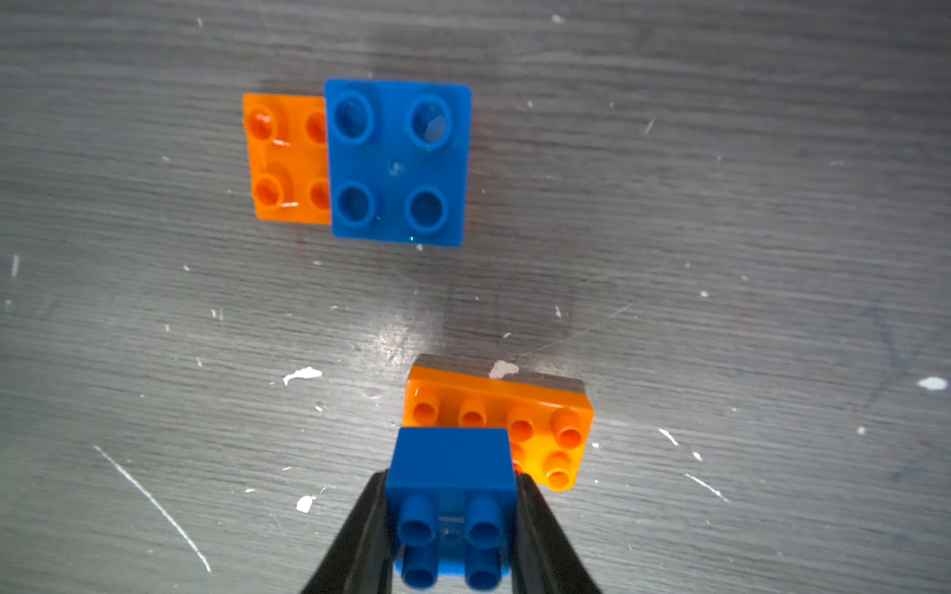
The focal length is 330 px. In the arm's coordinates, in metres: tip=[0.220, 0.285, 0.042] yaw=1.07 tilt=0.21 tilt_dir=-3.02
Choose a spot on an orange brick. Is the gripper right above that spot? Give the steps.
Orange brick: pixel (546, 417)
Spot straight below the gripper: (466, 488)
Offset right in the picture ~ 0.024 m
Offset up in the picture ~ 0.010 m
Picture right, in the arm's axes = (cos(yaw), sin(yaw)) = (cos(1.07), sin(1.07)) = (0.480, 0.877)
Picture up, in the arm's axes = (-sin(yaw), cos(yaw)) = (-0.877, 0.480)
Move = offset right * picture right + offset up * picture up = 0.024 * (0.480, 0.877) + 0.010 * (-0.877, 0.480) = (0.003, 0.026) m
Target = tip + move = (0.220, 0.285) + (0.003, 0.026) = (0.223, 0.311) m
Distance to move = sqrt(0.003**2 + 0.026**2) = 0.026 m
Lined up (within 0.02 m)? 0.026 >= 0.02, so no
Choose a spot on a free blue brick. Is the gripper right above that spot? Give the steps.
Free blue brick: pixel (397, 126)
Spot straight below the gripper: (466, 488)
Offset right in the picture ~ -0.015 m
Offset up in the picture ~ 0.088 m
Picture right, in the arm's axes = (cos(yaw), sin(yaw)) = (cos(1.07), sin(1.07)) = (0.480, 0.877)
Picture up, in the arm's axes = (-sin(yaw), cos(yaw)) = (-0.877, 0.480)
Move = offset right * picture right + offset up * picture up = -0.015 * (0.480, 0.877) + 0.088 * (-0.877, 0.480) = (-0.084, 0.029) m
Target = tip + move = (0.220, 0.285) + (-0.084, 0.029) = (0.136, 0.314) m
Distance to move = sqrt((-0.084)**2 + 0.029**2) = 0.089 m
Lined up (within 0.02 m)? 0.089 >= 0.02, so no
